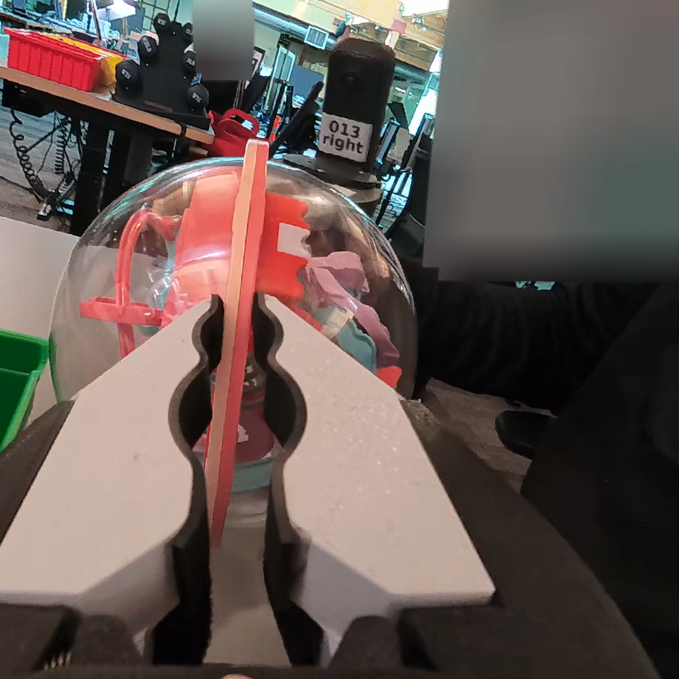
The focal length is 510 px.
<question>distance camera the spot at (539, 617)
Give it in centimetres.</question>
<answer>Around 6.6 centimetres</answer>
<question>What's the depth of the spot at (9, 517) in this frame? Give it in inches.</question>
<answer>Around 2.5 inches</answer>
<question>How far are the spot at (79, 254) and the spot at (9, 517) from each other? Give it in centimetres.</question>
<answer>Around 13.0 centimetres</answer>
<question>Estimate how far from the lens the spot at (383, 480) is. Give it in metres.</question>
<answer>Around 0.081 metres</answer>
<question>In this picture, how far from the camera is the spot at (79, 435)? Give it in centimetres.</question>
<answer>Around 7.9 centimetres</answer>
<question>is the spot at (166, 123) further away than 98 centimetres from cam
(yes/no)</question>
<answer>Yes</answer>
